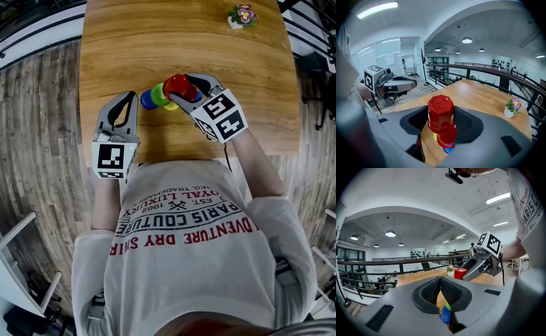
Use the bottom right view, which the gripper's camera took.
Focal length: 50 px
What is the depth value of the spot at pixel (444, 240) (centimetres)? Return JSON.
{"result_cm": 576}

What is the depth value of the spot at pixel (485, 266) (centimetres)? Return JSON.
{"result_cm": 13}

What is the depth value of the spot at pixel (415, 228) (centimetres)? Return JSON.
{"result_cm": 346}

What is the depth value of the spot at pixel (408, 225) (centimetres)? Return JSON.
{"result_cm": 292}

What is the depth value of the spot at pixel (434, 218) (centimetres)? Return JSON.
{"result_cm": 126}

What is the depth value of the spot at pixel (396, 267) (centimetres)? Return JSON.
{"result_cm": 401}

